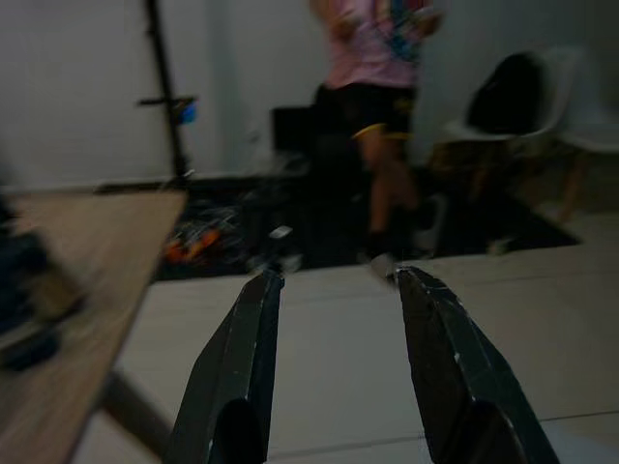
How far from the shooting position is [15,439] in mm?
244

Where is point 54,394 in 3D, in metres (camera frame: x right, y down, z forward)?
(-0.172, 0.109, 0.263)

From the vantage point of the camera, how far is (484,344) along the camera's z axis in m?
0.074

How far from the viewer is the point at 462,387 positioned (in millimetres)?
69

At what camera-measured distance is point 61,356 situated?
0.286 meters

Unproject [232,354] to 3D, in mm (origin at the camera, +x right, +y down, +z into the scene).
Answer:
(-15, 23, 73)

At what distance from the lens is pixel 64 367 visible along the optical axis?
0.278 m

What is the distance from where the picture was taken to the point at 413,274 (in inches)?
4.09

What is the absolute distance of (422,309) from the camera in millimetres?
92

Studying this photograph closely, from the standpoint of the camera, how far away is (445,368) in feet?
0.248

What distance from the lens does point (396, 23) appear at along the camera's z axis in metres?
1.270
